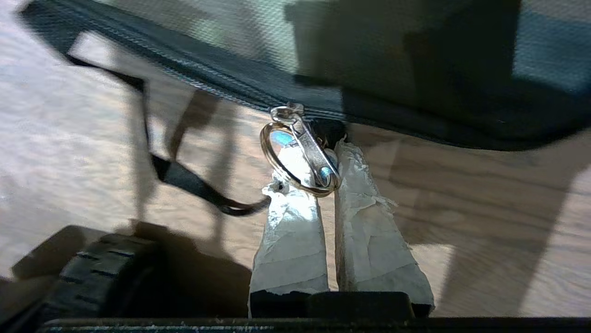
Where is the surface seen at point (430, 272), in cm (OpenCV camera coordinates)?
(15.7, 12.2, 34.8)

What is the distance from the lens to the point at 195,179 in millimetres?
340

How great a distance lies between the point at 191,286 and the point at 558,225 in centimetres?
44.6

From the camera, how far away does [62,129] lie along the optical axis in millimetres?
336

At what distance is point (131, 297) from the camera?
1.020 ft

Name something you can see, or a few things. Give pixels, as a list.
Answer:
- black zipper (221,78)
- gold ring (296,183)

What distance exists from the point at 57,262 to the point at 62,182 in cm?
15.0

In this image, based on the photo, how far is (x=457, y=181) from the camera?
295 mm

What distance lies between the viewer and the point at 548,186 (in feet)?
0.93

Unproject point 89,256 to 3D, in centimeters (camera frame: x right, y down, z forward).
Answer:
(-21.9, 9.3, 31.0)

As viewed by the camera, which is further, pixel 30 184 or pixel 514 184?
pixel 30 184

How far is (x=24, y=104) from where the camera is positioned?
32.8 centimetres

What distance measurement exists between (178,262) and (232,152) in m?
0.19

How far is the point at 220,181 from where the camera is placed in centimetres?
33.6

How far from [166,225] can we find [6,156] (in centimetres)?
21.3

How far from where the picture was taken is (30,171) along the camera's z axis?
0.37 metres

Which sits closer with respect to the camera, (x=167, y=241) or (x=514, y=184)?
(x=514, y=184)
